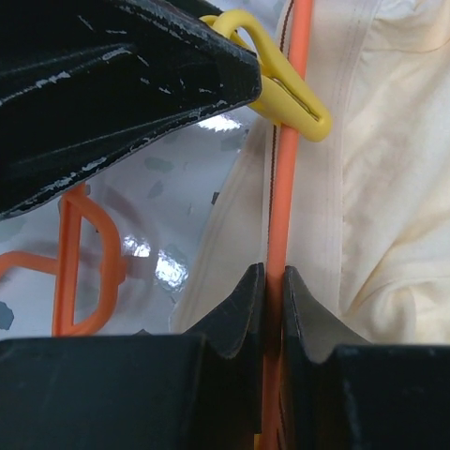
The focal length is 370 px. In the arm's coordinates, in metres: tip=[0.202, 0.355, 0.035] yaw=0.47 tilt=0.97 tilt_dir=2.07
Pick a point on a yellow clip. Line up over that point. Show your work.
Yellow clip: at (286, 102)
Where the gripper would land: (275, 274)
Gap right in the image ≈ 0.007 m
Gap up in the image ≈ 0.055 m
Image right, in the arm's axes = (cos(yaw), sin(yaw)) = (cos(0.47), sin(0.47)) = (0.892, 0.453)
Image up, in the arm's axes = (-sin(yaw), cos(yaw)) = (-0.453, 0.892)
Move = gap right × image right + gap up × image up = 0.007 × (0.892, 0.453) + 0.055 × (-0.453, 0.892) = (-0.019, 0.052) m
Target = tip + move = (0.202, 0.355) + (-0.019, 0.052) = (0.183, 0.407) m
Distance to move = √((-0.019)² + 0.052²) = 0.055 m
Lined up already (within 0.02 m)? 0.055 ≥ 0.02, so no
